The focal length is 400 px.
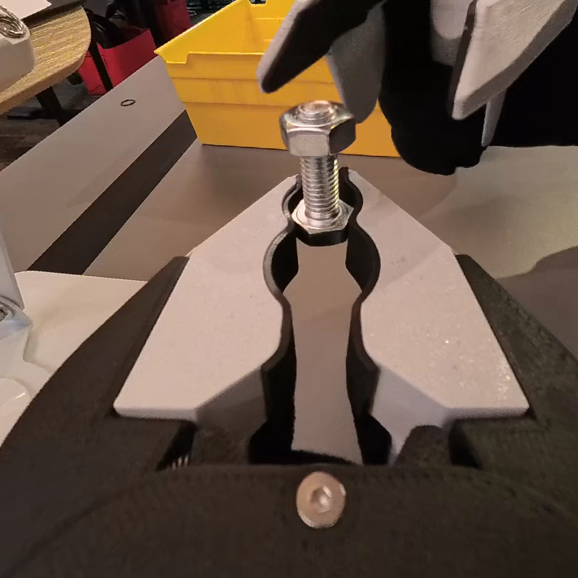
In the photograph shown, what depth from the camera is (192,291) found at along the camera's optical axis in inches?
3.48

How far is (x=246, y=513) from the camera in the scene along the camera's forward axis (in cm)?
5.4

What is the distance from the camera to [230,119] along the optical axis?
0.39 metres

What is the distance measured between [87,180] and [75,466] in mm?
407

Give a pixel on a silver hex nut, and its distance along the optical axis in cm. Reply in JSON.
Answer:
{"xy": [317, 130], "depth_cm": 8.8}

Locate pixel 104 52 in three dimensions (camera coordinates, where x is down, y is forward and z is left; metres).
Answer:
(-1.343, 2.160, 1.030)

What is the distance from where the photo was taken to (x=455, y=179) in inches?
13.16

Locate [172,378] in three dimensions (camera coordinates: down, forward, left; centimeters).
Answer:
(1.4, 7.3, 1.9)

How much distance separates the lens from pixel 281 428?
22.3 centimetres

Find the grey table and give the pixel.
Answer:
[572, 338]

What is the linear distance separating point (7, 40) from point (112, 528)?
17.7 centimetres

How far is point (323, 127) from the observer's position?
0.289ft

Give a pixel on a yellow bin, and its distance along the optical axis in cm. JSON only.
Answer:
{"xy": [239, 70], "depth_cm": 33.4}

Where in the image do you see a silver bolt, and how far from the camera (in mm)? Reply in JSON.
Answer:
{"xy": [319, 186], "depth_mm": 101}

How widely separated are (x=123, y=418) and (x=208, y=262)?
0.122 feet

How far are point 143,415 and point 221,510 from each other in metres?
0.02

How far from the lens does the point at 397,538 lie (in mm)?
51

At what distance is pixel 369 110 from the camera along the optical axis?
159 mm
